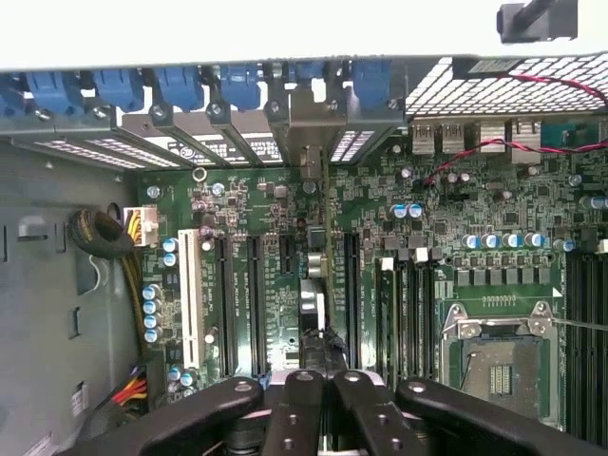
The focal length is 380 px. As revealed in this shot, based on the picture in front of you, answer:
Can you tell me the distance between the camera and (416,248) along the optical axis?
22.4cm

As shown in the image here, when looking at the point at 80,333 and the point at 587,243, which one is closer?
the point at 80,333

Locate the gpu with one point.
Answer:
[315, 286]

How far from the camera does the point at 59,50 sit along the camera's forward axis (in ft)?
0.289

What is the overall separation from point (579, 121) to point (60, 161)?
0.279 m

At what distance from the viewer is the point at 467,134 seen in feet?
0.733

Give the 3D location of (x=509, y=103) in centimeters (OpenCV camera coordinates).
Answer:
(10.1, -6.3, 18.1)

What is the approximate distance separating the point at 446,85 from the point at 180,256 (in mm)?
171

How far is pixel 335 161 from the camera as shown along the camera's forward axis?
9.02 inches

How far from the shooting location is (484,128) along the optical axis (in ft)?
0.685

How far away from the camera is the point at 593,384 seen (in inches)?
9.52

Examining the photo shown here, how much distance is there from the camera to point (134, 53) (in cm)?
8.8

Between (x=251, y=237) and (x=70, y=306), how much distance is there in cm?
10.4

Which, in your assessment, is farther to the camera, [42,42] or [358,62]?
[358,62]

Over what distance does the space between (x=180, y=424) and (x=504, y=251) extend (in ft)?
0.735

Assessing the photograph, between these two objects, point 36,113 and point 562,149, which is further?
point 562,149

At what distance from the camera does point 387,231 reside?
0.240 meters

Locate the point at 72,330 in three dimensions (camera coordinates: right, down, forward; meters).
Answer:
(-0.114, 0.048, 0.183)

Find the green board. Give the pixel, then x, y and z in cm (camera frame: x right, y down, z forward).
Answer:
[493,218], at (12.2, -0.9, 23.9)
